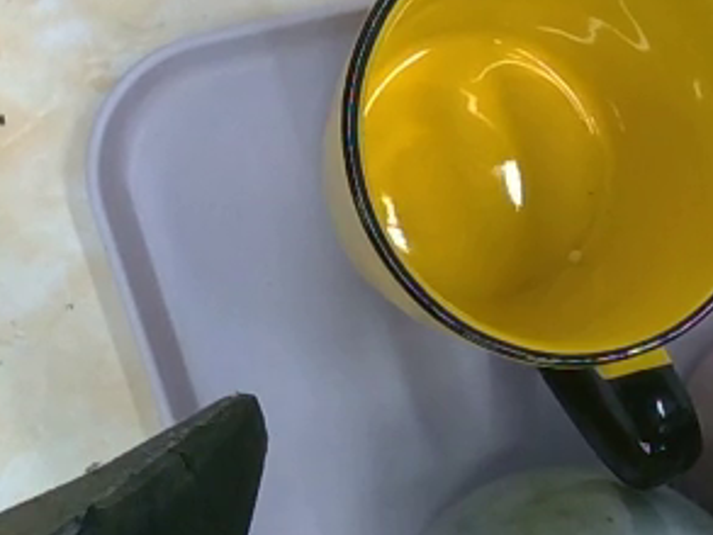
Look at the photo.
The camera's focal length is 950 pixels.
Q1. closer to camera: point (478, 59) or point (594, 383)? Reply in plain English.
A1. That would be point (594, 383).

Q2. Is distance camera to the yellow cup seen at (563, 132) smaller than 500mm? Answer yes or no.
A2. Yes.

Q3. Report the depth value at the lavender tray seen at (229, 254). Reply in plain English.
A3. I'd estimate 252mm.

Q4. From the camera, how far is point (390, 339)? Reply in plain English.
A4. 257mm.

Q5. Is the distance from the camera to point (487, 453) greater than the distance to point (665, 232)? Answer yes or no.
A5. Yes.

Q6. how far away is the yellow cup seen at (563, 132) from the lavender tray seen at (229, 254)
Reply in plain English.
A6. About 94mm.

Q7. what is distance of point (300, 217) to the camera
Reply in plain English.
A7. Approximately 254mm.

